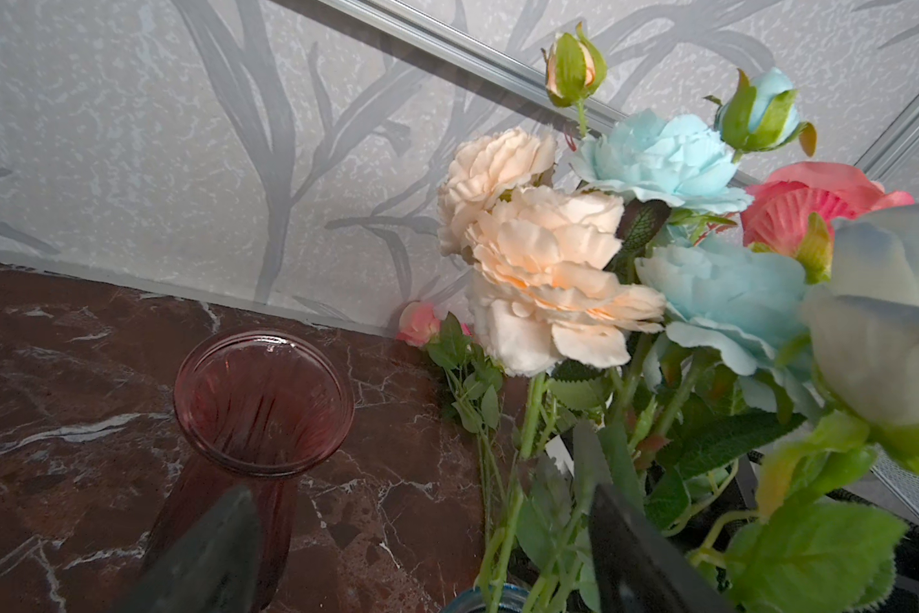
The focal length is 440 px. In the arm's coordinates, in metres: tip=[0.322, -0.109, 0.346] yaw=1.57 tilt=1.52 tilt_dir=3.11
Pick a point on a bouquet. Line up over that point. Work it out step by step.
Bouquet: pixel (844, 340)
Spot straight below the gripper: below the picture
Gap right in the picture ≈ 0.104 m
Gap up in the picture ≈ 0.036 m
Picture right, in the arm's axes = (cos(yaw), sin(yaw)) = (cos(1.57), sin(1.57)) = (0.001, 1.000)
Picture up, in the arm's axes = (-sin(yaw), cos(yaw)) = (-1.000, 0.001)
Move = gap right · picture right + gap up · picture up = 0.104 · (0.001, 1.000) + 0.036 · (-1.000, 0.001) = (-0.036, 0.104) m
New position = tip + move = (0.322, -0.109) + (-0.036, 0.104) = (0.286, -0.005) m
Distance to move = √((-0.036)² + 0.104²) = 0.110 m
Already lined up (within 0.02 m)? 0.110 ≥ 0.02, so no
